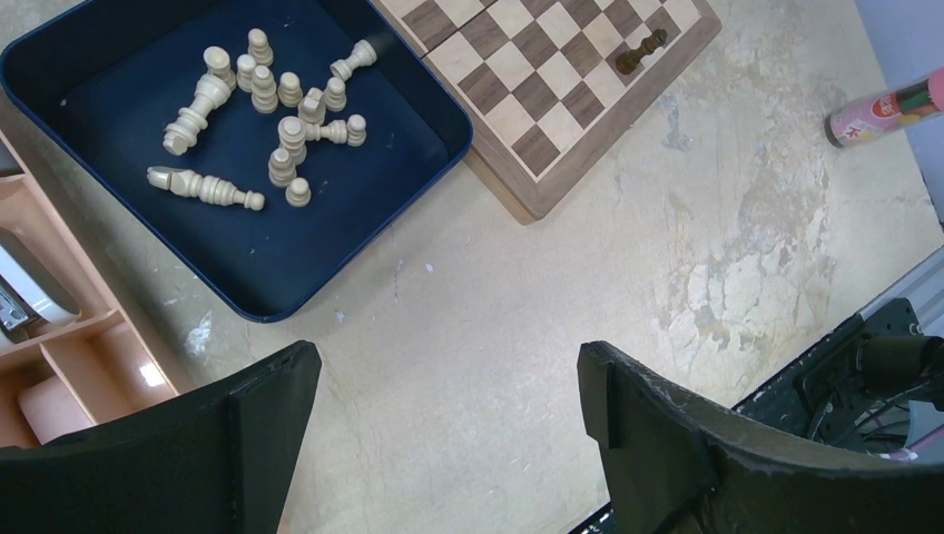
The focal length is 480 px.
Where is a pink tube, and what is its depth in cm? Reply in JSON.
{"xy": [884, 106], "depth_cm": 47.5}
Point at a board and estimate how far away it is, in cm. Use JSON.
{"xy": [523, 99], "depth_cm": 36.3}
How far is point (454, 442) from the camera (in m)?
0.344
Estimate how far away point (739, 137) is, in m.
0.479
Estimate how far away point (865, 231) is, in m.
0.536
